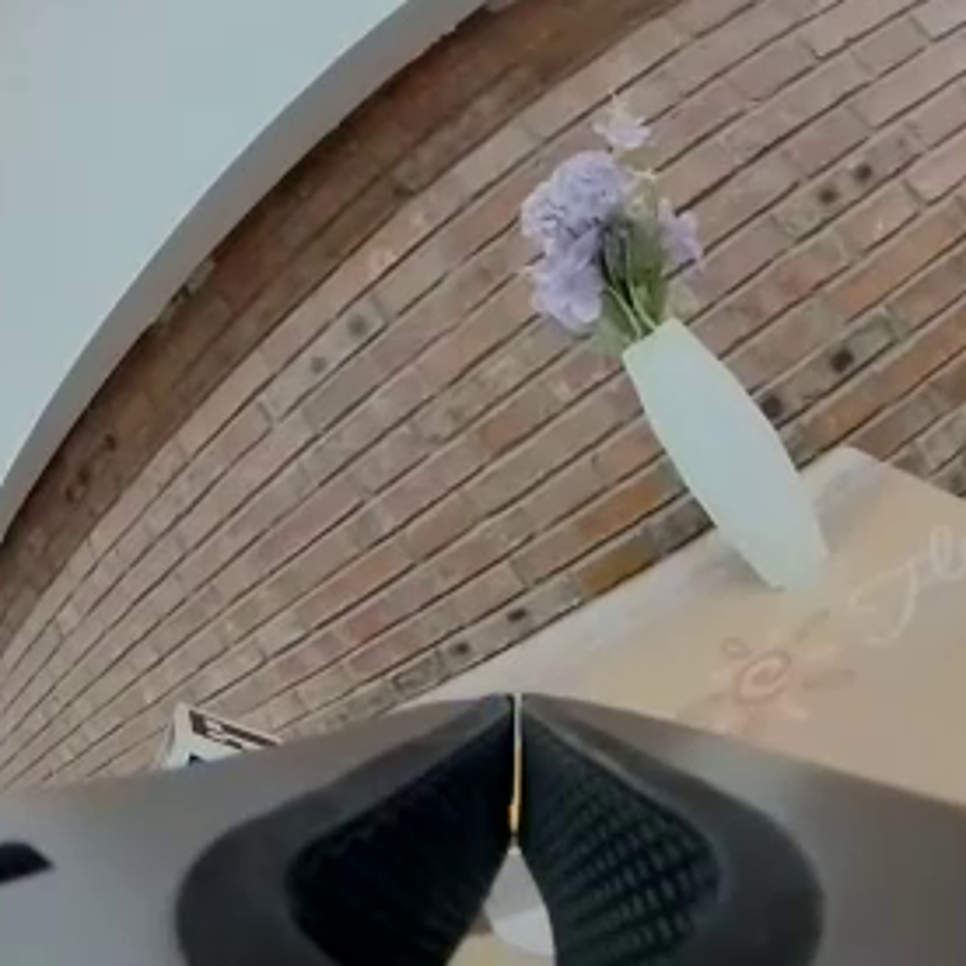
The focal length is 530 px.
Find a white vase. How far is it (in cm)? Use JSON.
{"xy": [712, 432], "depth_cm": 34.4}
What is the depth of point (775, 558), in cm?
35.7
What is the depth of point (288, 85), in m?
0.546
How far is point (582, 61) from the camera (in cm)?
61.2
